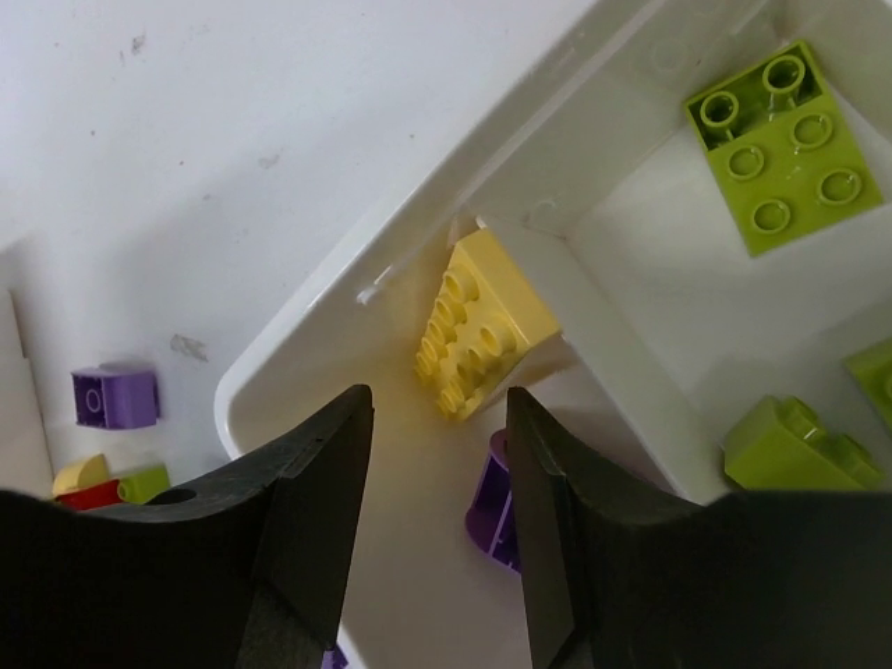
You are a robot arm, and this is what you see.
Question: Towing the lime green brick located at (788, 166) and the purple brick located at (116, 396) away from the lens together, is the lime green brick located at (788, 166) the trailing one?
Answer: yes

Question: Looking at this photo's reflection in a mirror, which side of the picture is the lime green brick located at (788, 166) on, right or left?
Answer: left

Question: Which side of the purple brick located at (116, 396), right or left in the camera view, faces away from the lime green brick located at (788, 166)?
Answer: left

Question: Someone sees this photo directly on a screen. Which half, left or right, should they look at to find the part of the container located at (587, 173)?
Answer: right

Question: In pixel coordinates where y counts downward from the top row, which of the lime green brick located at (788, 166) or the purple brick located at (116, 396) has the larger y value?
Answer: the purple brick

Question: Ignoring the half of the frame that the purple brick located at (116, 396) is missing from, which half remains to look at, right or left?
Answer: left

